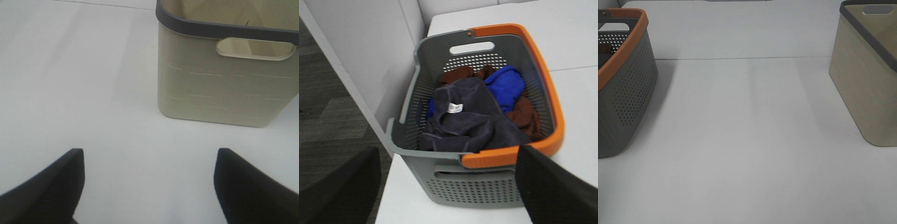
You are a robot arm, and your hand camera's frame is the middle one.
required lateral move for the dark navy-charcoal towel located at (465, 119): right
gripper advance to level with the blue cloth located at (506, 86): 41 centimetres
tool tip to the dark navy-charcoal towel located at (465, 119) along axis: 31 centimetres
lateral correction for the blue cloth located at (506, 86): right by 14 centimetres
